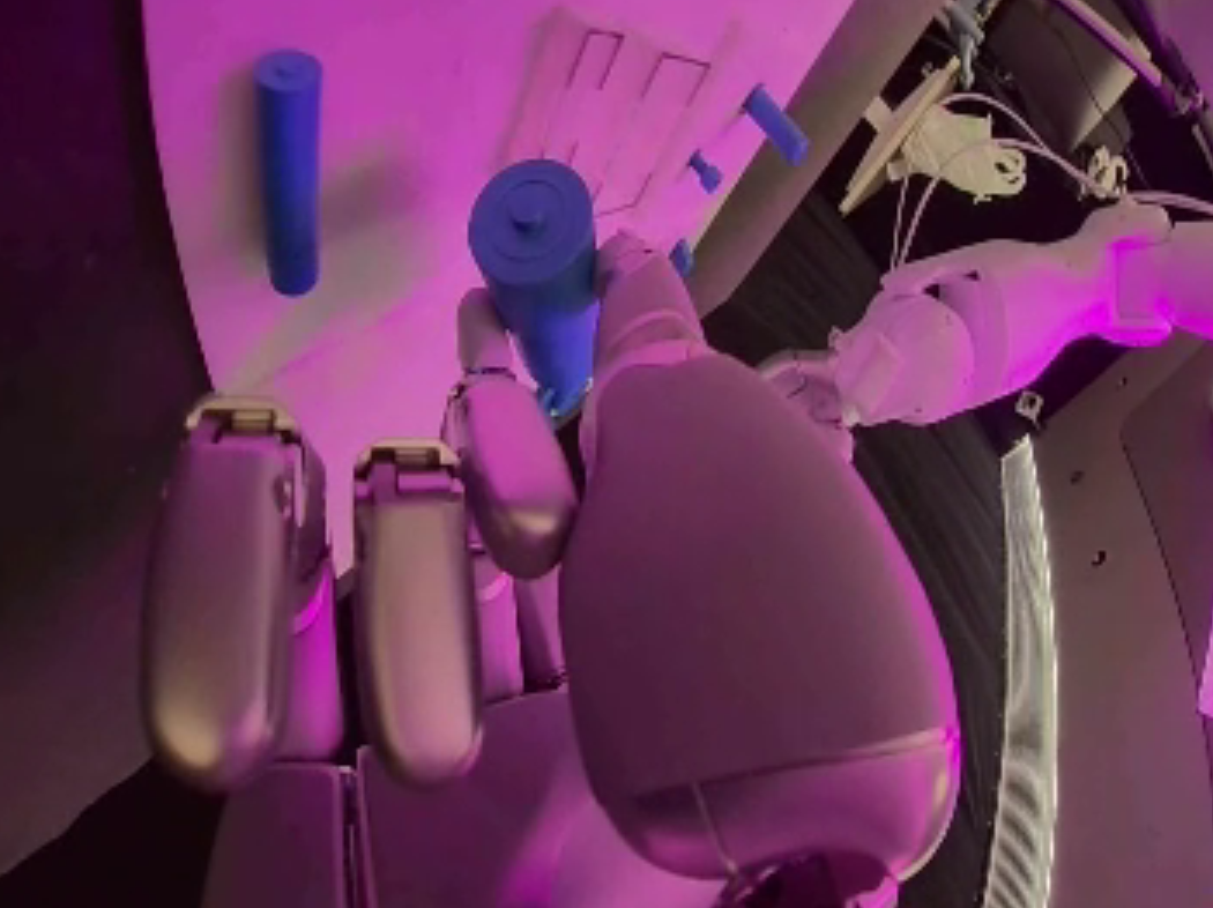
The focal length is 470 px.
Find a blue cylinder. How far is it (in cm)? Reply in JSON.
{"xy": [292, 84], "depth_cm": 7.0}
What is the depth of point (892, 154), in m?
1.395
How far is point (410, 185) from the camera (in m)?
0.130
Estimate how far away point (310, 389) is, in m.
0.158
